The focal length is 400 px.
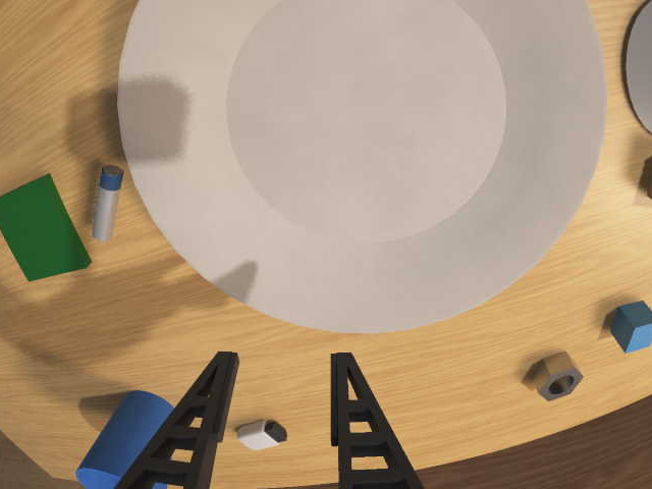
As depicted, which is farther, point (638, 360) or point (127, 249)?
point (638, 360)

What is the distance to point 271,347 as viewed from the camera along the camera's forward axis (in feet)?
0.96

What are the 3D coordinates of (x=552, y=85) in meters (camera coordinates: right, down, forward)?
(0.122, -0.086, 0.179)

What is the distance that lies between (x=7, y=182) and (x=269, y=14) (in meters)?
0.23

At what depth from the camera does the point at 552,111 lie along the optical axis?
0.611ft

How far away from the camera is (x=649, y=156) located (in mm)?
204

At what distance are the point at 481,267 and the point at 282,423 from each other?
0.23 metres

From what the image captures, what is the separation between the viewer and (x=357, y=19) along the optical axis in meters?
0.18

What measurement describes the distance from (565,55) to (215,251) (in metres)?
0.23

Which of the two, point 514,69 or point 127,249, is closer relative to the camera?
point 514,69

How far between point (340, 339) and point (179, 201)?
15.0 centimetres

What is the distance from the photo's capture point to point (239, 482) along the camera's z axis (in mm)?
412

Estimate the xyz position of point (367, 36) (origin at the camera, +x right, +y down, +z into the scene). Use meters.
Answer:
(0.021, -0.105, 0.181)

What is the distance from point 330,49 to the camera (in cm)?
18.6

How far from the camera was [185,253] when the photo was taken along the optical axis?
226 mm

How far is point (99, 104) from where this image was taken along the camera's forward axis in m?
0.20
